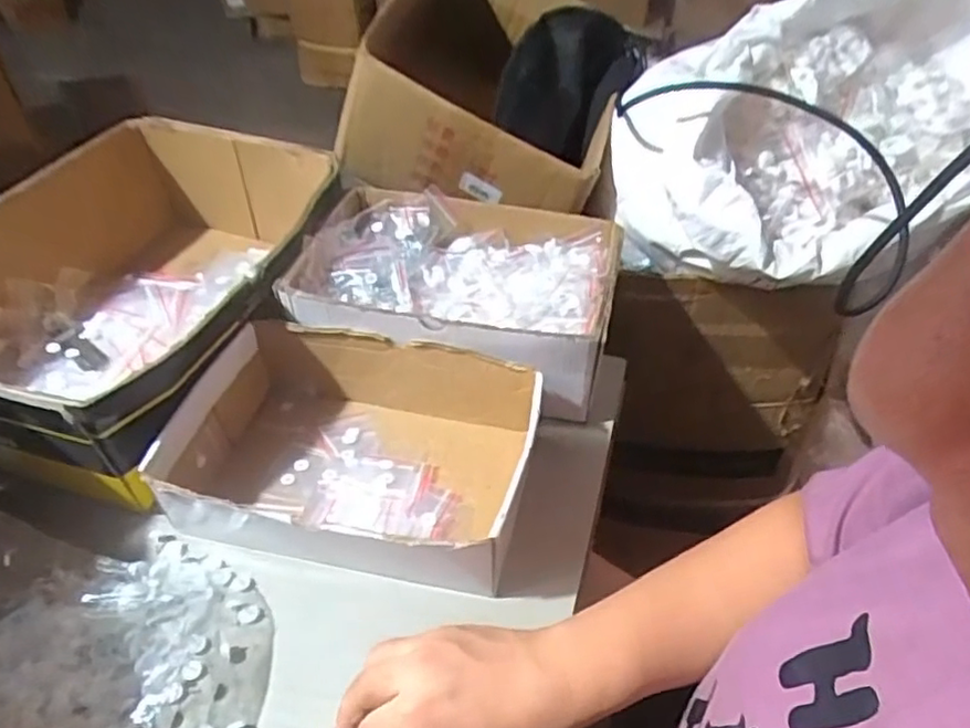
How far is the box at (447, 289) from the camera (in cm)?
59.7
